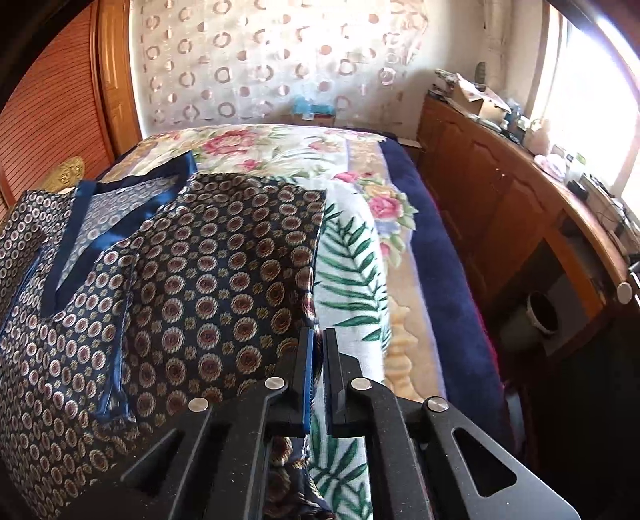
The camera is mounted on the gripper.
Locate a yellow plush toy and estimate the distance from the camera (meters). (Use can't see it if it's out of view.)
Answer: can't see it
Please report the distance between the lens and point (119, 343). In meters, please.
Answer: 0.130m
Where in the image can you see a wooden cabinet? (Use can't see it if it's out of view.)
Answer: (500, 192)
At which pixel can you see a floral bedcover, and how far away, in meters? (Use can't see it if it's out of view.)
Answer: (360, 248), 0.204m
